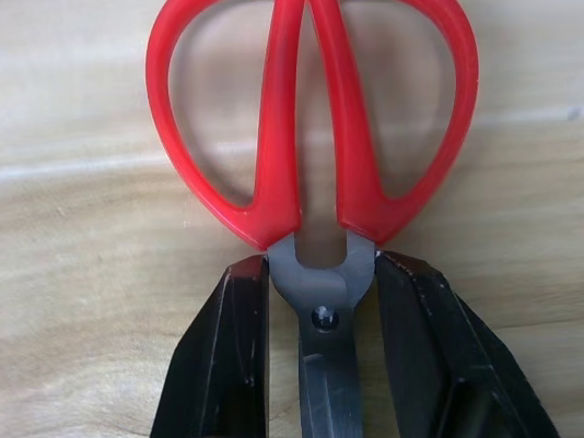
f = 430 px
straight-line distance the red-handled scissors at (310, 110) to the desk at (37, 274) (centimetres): 8.6
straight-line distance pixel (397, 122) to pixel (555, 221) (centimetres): 5.0
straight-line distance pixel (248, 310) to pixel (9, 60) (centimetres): 12.0
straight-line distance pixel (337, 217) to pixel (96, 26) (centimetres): 10.1
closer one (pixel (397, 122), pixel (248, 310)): pixel (248, 310)
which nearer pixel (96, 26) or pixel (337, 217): pixel (337, 217)
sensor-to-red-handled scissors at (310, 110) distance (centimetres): 11.8
